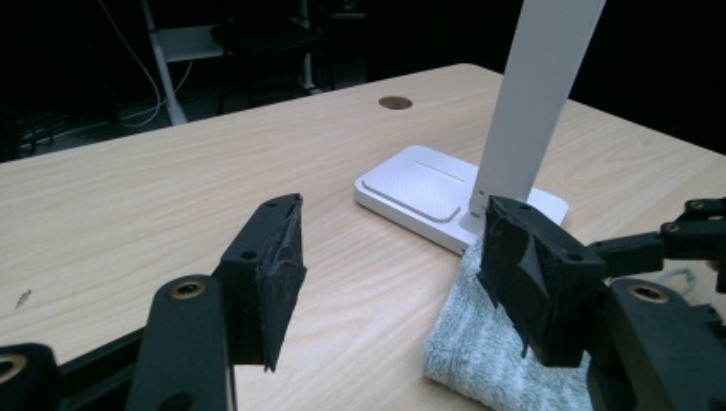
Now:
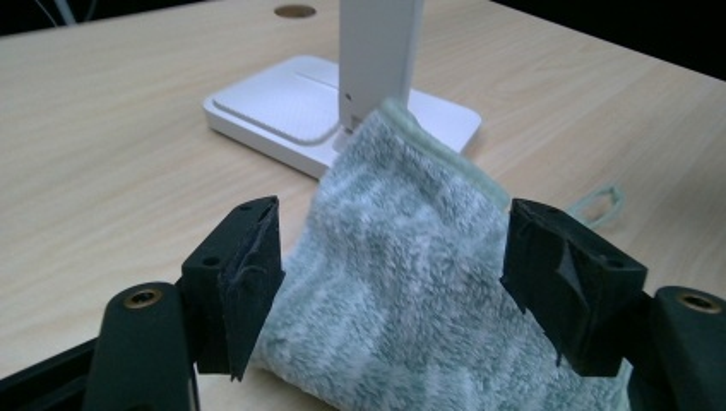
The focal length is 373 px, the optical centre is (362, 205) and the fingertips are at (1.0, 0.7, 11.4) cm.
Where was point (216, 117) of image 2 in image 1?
[365, 195]
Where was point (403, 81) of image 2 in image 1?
[532, 180]
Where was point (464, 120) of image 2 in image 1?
[555, 206]
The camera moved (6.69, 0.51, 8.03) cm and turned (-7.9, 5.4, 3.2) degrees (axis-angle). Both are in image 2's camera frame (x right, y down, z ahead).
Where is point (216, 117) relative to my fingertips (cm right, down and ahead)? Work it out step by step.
In image 1: (365, 195)
Lens distortion: small
Without the rotation = (365, 195) rotated by (7.9, -5.4, -3.2) degrees = (328, 144)
Disparity in x = 328 - 216 = 112 px
Pixels from centre = 328 - 362 = -34 px
Depth = (focal length * move right - pixels from centre * move ahead) / disparity = (373 * 6.69 - (-34) * 8.03) / 112 = (2495.37 - (-273.02)) / 112 = 2768.39 / 112 = 24.7 cm
Right of the camera = (x - centre x) * depth / focal length = (216 - 362) * 24.7 / 373 = -9.7 cm
Down from the camera = (y - centre y) * depth / focal length = (117 - 205) * 24.7 / 373 = -5.8 cm
From the fingertips = (right, down, depth) - fingertips = (-9.7, -5.8, 24.7) - (1.0, 0.7, 11.4) = (-10.7, -6.5, 13.3) cm
Between the fingers? no
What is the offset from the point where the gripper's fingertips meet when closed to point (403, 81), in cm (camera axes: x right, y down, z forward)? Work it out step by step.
In image 1: (532, 180)
Lens distortion: small
Without the rotation = (532, 180) rotated by (7.9, -5.4, -3.2) degrees = (491, 121)
Disparity in x = 491 - 403 = 88 px
Pixels from centre = 491 - 362 = 129 px
Depth = (focal length * move right - pixels from centre * move ahead) / disparity = (373 * 6.69 - 129 * 8.03) / 88 = (2495.37 - 1035.87) / 88 = 1459.5 / 88 = 16.6 cm
Right of the camera = (x - centre x) * depth / focal length = (403 - 362) * 16.6 / 373 = 1.8 cm
Down from the camera = (y - centre y) * depth / focal length = (81 - 205) * 16.6 / 373 = -5.5 cm
From the fingertips = (right, down, depth) - fingertips = (1.8, -5.5, 16.6) - (1.0, 0.7, 11.4) = (0.8, -6.2, 5.2) cm
Between the fingers? no
